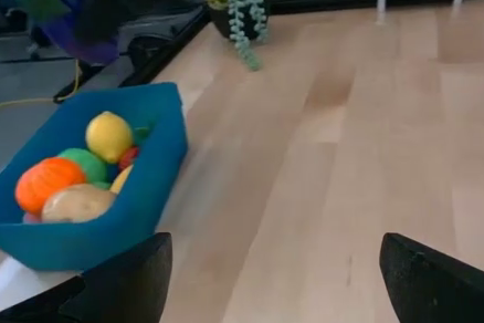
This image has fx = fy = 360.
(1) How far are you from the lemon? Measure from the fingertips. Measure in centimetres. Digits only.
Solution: 28.1
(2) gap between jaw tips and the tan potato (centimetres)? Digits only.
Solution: 18.8
